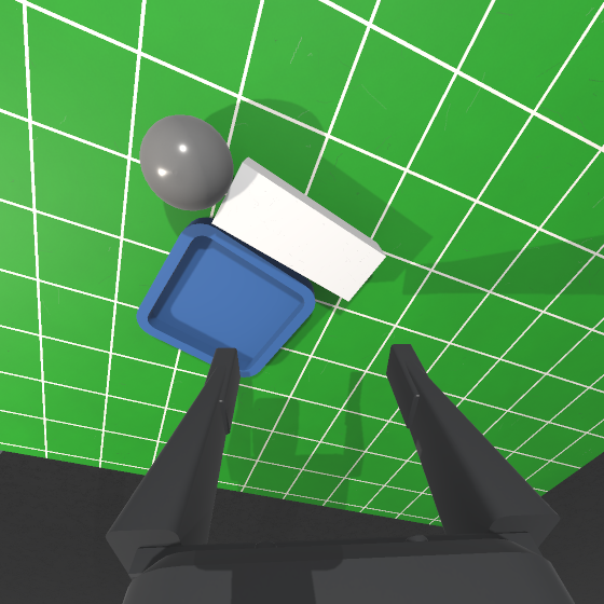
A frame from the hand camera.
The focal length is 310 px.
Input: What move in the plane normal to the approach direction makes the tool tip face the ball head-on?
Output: Left by 0.055 m, up by 0.087 m.
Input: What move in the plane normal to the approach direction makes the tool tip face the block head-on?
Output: Left by 0.007 m, up by 0.050 m.
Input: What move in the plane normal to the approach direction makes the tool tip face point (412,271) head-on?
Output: Right by 0.071 m, up by 0.015 m.
